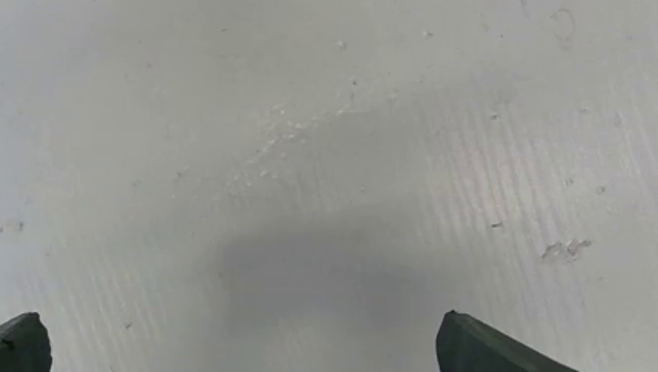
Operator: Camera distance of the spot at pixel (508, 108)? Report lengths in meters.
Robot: It's 0.243 meters away.
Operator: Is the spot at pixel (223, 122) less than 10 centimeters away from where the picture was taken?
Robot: No
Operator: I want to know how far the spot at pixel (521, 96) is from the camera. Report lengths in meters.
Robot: It's roughly 0.242 meters from the lens.
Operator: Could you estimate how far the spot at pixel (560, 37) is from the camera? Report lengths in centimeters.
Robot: Close to 24.2 centimeters.
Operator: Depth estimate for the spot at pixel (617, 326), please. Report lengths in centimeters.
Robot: About 24.0 centimeters from the camera.
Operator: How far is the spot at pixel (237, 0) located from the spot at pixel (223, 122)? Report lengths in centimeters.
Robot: It comes to 4.5 centimeters.
